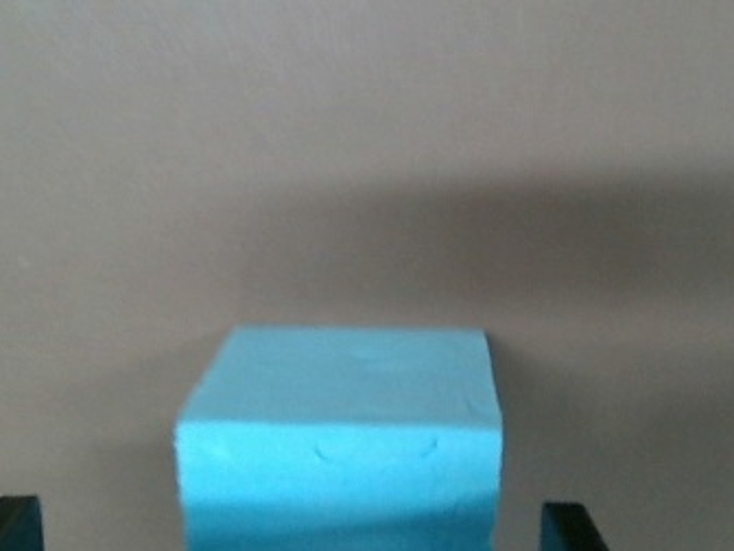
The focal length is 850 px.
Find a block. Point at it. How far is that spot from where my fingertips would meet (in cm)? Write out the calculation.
Where the fingertips would meet: at (299, 521), depth ≈ 16.4 cm
Block: at (337, 449), depth ≈ 15.8 cm
Forward = object depth − fingertip depth = 15.8 − 16.4 = -0.6 cm
Right of the fingertips ≈ 0.8 cm
Down from the fingertips ≈ -1.6 cm
Total distance = √(forward² + right² + down²) = √((-0.6)² + 0.8² + (-1.6)²) = 1.9 cm
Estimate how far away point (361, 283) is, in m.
0.214
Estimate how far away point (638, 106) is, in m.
0.199
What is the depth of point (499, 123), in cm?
20.3
